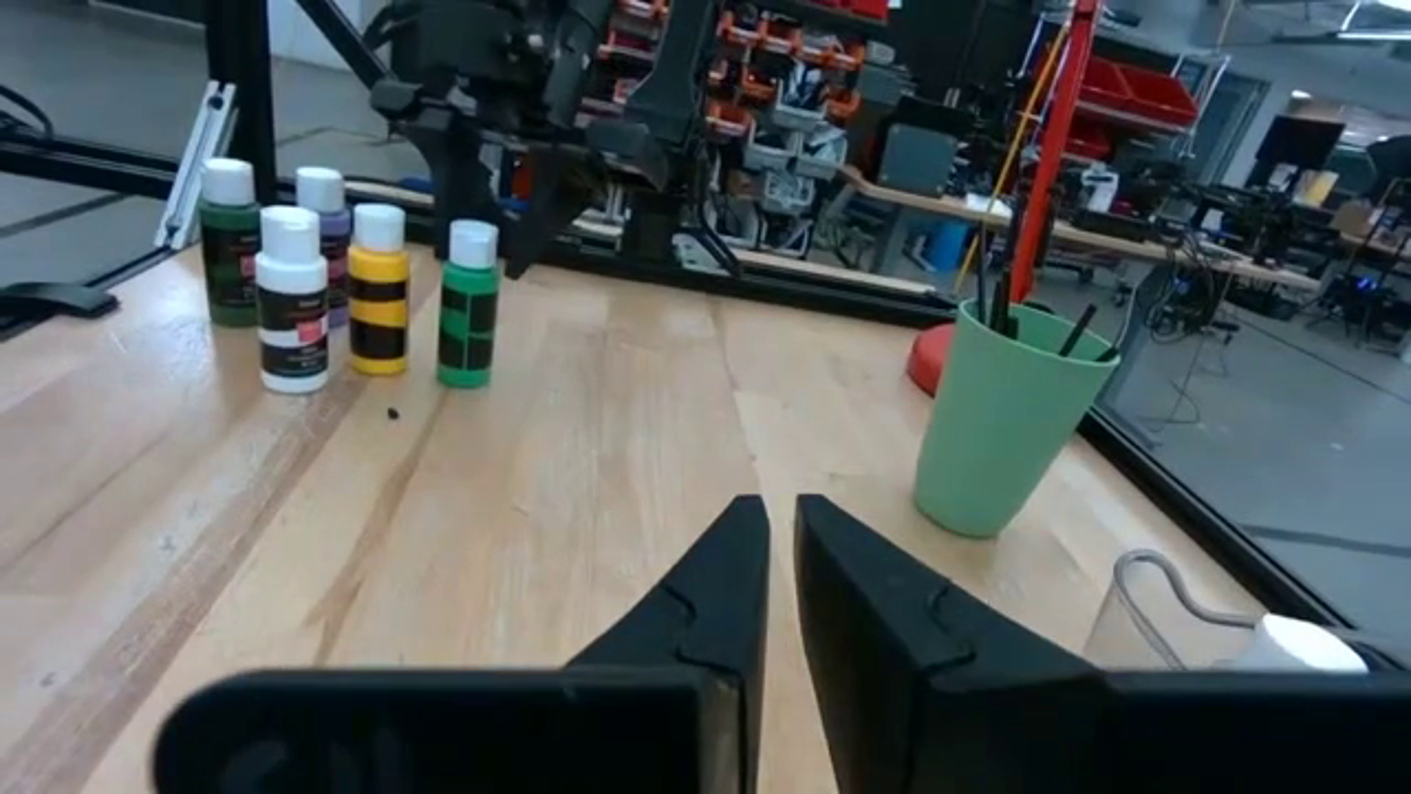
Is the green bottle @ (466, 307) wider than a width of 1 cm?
yep
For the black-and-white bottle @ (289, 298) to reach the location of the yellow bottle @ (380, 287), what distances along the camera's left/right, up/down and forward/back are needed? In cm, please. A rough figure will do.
3 cm right, 1 cm up and 4 cm forward
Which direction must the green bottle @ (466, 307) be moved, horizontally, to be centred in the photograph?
right
